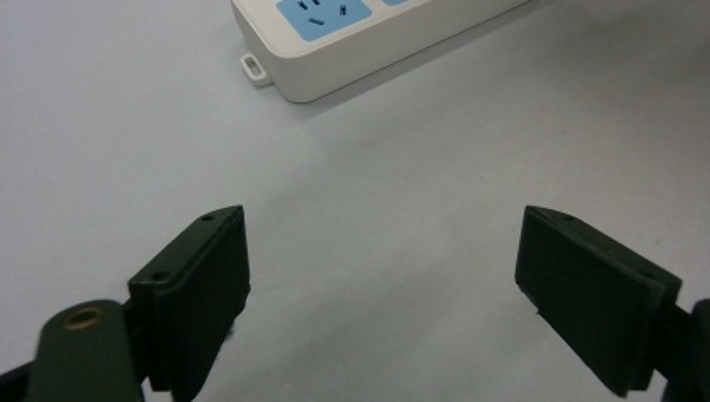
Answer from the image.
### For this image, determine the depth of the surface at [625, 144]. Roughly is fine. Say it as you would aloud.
Fifteen centimetres

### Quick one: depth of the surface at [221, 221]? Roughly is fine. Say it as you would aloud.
Eight centimetres

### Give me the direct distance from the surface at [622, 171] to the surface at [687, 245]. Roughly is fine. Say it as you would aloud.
Three centimetres

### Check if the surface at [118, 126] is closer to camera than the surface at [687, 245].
No

